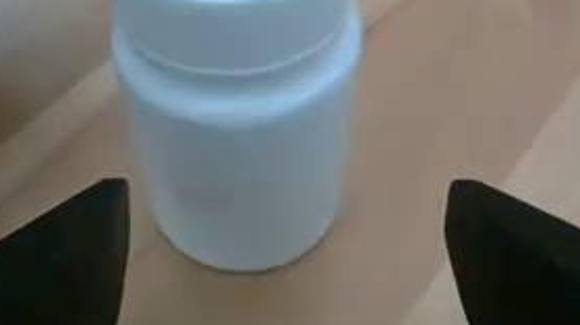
Distance of the spot at 309,179 relative to the pill bottle @ 233,48? Answer in a sentence.
=> The distance is about 3.6 cm.
Give the depth of the spot at 214,280 relative to the camera. Answer in a sentence.
=> It's about 13.7 cm away.
How far would I have to move to get from the spot at 262,145 to the spot at 373,104 in a straight line? Tell me briefly.
=> Just about 6.5 cm.
